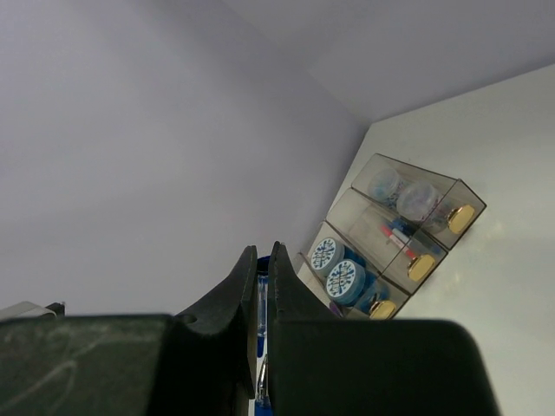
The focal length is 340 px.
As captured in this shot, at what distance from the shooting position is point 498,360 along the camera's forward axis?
0.342 metres

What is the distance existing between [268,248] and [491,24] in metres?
0.546

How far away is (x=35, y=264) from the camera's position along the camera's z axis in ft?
1.789

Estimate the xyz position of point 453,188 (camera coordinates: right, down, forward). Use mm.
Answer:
(218, -27, 428)

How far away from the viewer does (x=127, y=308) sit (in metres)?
0.607

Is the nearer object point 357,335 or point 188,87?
point 357,335

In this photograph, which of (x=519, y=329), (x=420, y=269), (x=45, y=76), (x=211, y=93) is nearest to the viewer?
(x=519, y=329)

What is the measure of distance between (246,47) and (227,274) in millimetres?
478

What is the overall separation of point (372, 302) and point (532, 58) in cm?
45.4

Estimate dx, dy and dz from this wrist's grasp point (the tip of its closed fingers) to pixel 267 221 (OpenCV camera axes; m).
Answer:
(-0.020, 0.005, 0.586)

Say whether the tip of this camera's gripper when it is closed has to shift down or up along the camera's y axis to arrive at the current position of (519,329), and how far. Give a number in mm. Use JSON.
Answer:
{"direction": "down", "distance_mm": 101}

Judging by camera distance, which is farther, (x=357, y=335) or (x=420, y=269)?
(x=420, y=269)

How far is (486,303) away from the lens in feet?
1.256

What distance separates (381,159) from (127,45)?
19.89 inches

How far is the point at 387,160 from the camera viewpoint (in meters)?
0.598

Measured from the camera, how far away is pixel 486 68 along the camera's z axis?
57.6 centimetres

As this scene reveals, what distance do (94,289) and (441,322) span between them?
656 millimetres

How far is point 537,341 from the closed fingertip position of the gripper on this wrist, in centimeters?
32.5

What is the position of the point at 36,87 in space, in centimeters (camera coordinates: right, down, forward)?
(-39.7, -20.2, 55.4)

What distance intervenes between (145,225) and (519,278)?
22.43 inches

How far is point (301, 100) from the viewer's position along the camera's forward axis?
78.1 centimetres

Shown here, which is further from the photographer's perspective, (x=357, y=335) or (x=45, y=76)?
(x=45, y=76)

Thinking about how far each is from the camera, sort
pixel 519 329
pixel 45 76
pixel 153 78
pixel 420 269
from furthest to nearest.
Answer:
pixel 153 78
pixel 45 76
pixel 420 269
pixel 519 329

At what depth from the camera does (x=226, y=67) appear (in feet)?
2.306

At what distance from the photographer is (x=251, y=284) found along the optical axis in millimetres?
100

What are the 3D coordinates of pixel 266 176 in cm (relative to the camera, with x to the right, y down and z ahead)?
(-2.7, -7.3, 73.7)

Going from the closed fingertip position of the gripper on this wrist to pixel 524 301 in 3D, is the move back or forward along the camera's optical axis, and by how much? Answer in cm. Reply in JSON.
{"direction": "forward", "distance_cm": 20.3}
